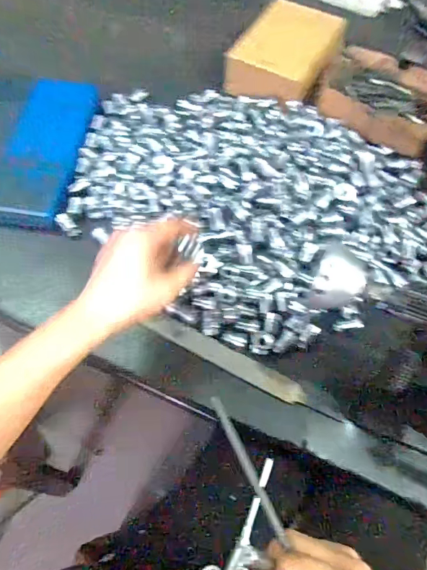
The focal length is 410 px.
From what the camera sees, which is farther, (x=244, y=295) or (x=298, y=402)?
(x=244, y=295)

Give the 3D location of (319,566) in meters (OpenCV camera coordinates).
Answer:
(0.064, 0.169, 0.235)

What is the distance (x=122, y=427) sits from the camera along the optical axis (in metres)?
0.432

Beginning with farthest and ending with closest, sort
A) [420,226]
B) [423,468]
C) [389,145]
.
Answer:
[389,145] → [420,226] → [423,468]

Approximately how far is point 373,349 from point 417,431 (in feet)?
0.301

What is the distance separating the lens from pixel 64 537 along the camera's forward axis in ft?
1.253

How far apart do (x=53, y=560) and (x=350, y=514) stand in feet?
0.971

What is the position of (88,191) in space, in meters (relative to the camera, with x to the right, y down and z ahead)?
(-0.158, -0.116, 0.526)

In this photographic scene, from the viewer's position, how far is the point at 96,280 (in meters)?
0.333

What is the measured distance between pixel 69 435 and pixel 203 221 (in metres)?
0.279

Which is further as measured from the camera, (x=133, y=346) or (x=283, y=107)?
(x=283, y=107)

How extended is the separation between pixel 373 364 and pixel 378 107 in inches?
15.94

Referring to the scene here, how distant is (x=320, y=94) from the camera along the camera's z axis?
0.641m

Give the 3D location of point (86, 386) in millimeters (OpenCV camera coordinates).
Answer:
(-135, 108, 424)

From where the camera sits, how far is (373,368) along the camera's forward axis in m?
0.440

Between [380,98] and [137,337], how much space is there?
507 mm

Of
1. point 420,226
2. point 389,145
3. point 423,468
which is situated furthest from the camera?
point 389,145

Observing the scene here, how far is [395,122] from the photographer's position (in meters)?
0.631

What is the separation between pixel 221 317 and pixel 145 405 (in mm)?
128

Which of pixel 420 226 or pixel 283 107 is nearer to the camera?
pixel 420 226

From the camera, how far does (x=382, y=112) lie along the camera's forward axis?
25.16 inches

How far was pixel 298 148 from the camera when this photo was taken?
1.888 feet

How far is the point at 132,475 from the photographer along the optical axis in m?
0.425
